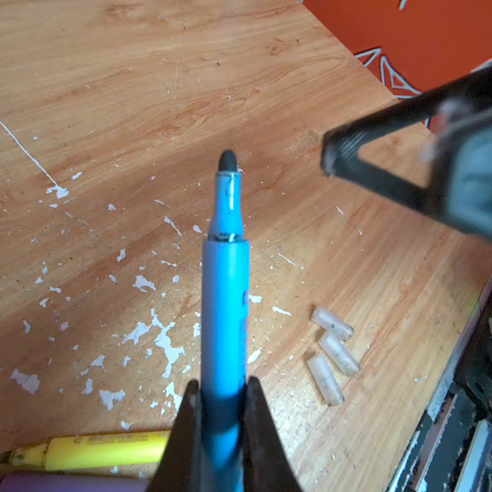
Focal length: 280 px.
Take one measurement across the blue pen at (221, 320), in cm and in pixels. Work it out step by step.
Actual span ≈ 1.3 cm
Edges: (202, 320), (246, 321)
Span in the image = √((246 - 202)² + (321 - 320)²) = 44 px
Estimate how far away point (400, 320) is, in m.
0.29
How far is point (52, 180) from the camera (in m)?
0.25
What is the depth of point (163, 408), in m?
0.20
